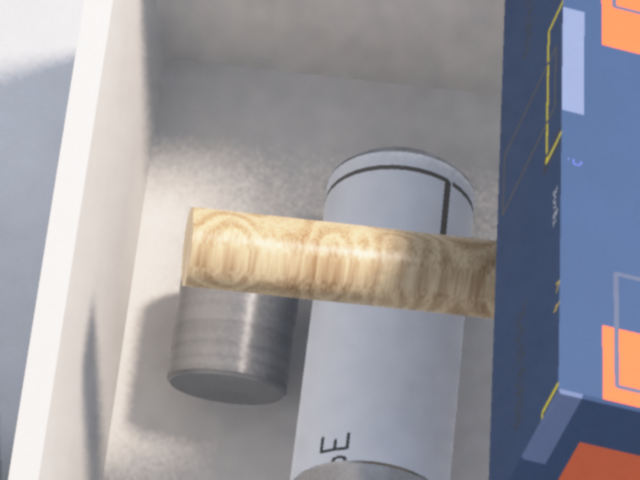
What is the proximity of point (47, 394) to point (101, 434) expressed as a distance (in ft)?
0.473

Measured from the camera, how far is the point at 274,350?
0.932 metres

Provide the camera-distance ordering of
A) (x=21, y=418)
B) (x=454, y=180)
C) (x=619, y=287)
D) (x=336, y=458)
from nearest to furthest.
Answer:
(x=619, y=287)
(x=21, y=418)
(x=336, y=458)
(x=454, y=180)

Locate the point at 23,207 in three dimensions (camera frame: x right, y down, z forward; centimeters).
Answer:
(-11.0, -1.2, 98.9)

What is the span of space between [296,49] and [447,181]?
0.084 metres

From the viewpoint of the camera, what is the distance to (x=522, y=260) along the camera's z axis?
0.751 m

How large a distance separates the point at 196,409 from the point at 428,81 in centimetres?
15.0

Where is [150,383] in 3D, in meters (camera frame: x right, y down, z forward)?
(-0.061, 0.052, 0.965)

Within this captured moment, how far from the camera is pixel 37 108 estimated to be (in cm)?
100.1

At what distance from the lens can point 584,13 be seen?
776mm

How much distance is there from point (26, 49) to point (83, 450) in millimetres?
189

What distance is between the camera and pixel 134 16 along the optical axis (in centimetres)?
89.2

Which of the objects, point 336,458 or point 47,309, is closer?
point 47,309

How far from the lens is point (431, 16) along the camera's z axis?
3.065 ft

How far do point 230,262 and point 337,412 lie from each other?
0.091 metres

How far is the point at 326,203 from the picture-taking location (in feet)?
3.114

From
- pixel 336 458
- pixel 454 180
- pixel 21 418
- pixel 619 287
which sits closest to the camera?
pixel 619 287

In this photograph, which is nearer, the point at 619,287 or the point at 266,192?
the point at 619,287

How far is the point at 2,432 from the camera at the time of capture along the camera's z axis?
963mm

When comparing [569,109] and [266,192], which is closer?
[569,109]

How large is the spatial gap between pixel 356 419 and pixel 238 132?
0.519ft

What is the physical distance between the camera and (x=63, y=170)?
813 millimetres

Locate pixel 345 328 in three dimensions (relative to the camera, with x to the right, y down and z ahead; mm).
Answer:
(9, 30, 901)
